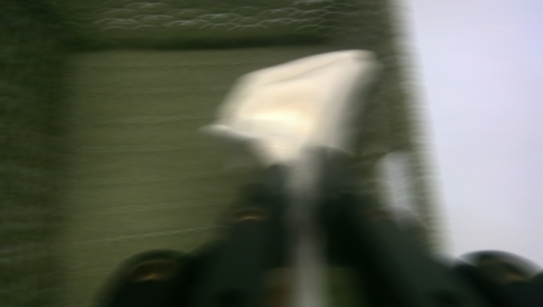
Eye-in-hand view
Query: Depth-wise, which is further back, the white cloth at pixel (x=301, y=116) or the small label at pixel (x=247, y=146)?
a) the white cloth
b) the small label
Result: a
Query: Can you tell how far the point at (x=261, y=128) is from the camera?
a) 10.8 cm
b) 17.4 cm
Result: a
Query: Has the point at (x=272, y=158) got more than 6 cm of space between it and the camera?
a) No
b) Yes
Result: b
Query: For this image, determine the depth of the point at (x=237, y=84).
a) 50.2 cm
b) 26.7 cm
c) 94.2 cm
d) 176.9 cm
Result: b
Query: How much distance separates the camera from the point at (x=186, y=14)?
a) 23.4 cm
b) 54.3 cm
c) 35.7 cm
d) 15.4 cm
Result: a
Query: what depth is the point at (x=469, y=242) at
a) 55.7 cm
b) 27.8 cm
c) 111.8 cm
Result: b
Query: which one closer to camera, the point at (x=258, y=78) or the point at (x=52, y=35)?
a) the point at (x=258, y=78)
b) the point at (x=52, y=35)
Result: a
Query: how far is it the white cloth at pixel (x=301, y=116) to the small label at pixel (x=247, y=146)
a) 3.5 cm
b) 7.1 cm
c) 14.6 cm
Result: a
